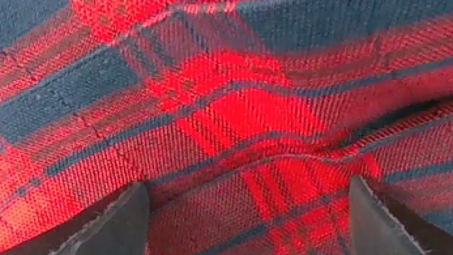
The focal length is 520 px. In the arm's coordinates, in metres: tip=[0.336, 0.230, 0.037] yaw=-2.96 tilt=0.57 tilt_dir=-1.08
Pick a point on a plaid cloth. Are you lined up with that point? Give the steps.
Plaid cloth: pixel (242, 9)
Spot straight below the gripper: (248, 192)
Error right in the image: about 0.003 m
Error up in the image: about 0.052 m
Image right, in the arm's axes = (cos(yaw), sin(yaw)) = (cos(-2.96), sin(-2.96)) = (-0.984, -0.181)
Image up, in the arm's axes = (-sin(yaw), cos(yaw)) = (0.181, -0.984)
Move = error right * image right + error up * image up = 0.003 * (-0.984, -0.181) + 0.052 * (0.181, -0.984) = (0.006, -0.052) m
Goal = tip + move = (0.336, 0.230) + (0.006, -0.052) = (0.342, 0.178) m
Distance to move = sqrt(0.006^2 + (-0.052)^2) = 0.052 m
Lined up (within 0.02 m)? 0.052 >= 0.02, so no
